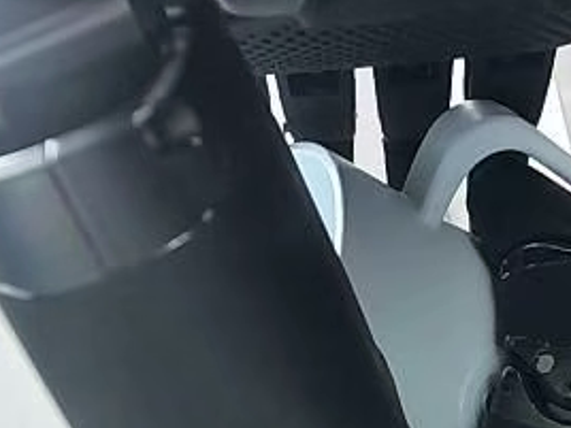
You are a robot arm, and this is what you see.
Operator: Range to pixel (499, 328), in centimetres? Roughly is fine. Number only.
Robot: 12
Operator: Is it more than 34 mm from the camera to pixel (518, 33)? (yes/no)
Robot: Yes.
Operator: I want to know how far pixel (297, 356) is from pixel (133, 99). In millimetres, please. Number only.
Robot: 33
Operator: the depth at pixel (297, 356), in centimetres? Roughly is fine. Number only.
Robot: 7
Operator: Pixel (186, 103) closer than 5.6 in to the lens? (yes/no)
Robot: Yes.
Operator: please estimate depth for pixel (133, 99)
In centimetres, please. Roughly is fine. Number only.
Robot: 6
